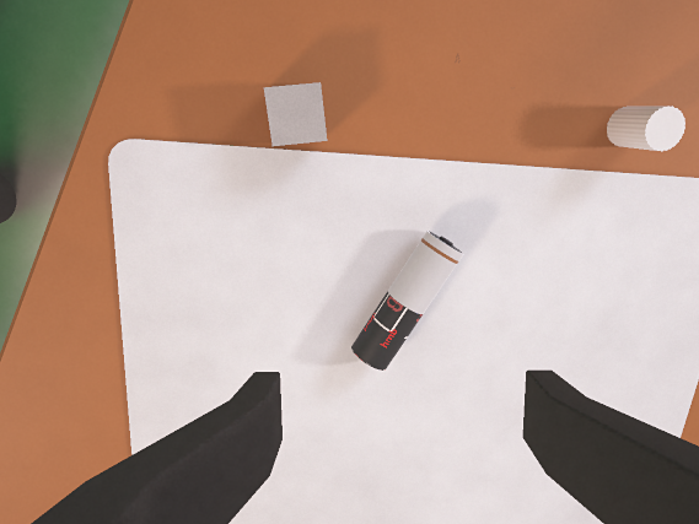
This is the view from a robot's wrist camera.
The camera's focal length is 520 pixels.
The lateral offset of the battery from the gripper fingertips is 0.8 cm to the right.
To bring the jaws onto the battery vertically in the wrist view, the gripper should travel 1.4 cm up.
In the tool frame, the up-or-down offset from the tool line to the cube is 9.6 cm up.
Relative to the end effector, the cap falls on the right.
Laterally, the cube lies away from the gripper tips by 4.0 cm to the left.
